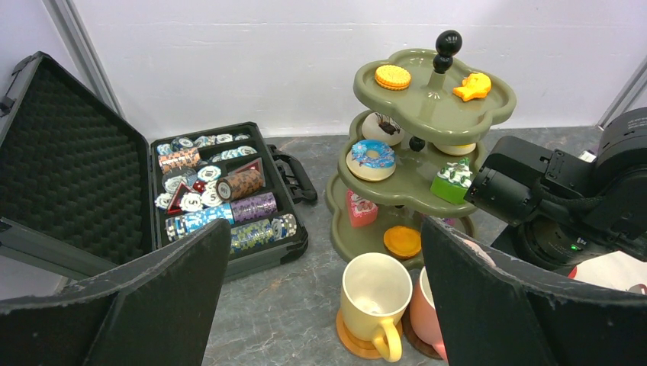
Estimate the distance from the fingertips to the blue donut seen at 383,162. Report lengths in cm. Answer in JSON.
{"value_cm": 31.4}
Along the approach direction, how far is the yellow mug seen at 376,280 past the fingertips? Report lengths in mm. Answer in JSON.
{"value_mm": 93}
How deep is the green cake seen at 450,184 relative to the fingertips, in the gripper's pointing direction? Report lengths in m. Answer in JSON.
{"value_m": 0.191}
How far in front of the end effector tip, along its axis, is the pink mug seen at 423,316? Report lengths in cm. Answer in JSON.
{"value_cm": 4.3}
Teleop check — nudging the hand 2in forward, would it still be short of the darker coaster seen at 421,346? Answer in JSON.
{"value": false}
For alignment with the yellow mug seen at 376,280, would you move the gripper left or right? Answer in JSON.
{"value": "right"}
